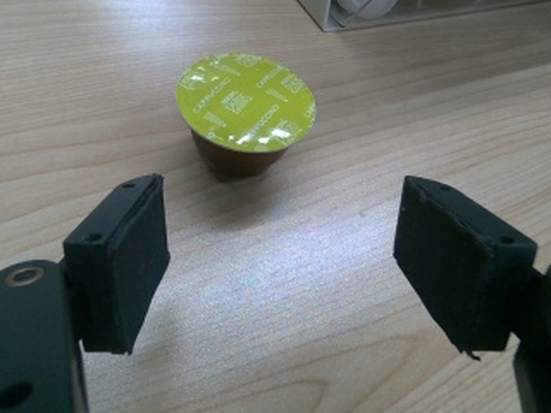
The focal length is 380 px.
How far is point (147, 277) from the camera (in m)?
0.091
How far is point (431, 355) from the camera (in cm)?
13.7
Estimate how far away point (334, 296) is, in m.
0.143
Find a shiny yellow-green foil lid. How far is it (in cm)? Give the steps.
Location: (245, 112)
Edge pixels: (178, 103), (314, 103)
Size in pixels = 314 - 178 = 136 px
Real size: about 5.2 cm
Depth = focal length * real size / size in pixels = 380 * 5.2 / 136 = 14.5 cm
